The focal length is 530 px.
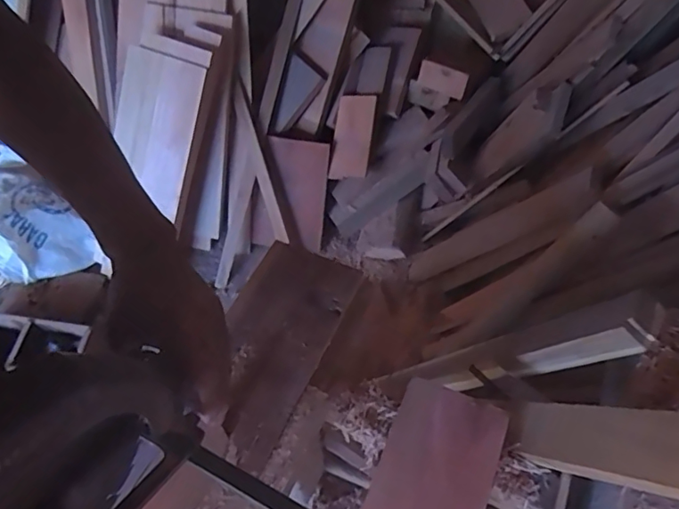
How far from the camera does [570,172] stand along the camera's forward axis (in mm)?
1134

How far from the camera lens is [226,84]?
1.245 m

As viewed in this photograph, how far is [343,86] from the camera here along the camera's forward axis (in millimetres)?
1319

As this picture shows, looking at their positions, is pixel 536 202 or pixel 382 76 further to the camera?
pixel 382 76

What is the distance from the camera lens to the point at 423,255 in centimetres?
136.3

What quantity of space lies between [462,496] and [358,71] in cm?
108.8

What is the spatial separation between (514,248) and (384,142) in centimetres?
45.8

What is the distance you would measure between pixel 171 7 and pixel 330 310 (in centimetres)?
94.4

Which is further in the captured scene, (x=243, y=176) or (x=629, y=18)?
(x=243, y=176)

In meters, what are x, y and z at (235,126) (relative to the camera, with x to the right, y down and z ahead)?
(-0.254, -0.313, 1.291)

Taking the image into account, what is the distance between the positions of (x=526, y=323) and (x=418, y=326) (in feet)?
0.963

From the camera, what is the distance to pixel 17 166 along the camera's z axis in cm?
142.4

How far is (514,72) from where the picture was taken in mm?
1322

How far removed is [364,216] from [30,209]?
0.817m

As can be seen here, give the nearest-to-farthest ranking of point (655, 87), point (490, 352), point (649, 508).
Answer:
point (649, 508) → point (490, 352) → point (655, 87)

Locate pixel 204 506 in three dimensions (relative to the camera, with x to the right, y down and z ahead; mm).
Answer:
(-125, 233, 487)

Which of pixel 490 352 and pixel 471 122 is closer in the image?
pixel 490 352

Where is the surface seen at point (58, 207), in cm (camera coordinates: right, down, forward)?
(-70.3, -11.7, 132.0)

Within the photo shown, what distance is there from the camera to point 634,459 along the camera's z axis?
440 millimetres

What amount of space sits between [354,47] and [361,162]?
0.949 feet

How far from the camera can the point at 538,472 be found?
58.7 centimetres

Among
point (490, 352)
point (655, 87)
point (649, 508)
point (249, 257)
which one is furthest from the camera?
point (249, 257)

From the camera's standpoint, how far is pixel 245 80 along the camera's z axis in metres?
1.258
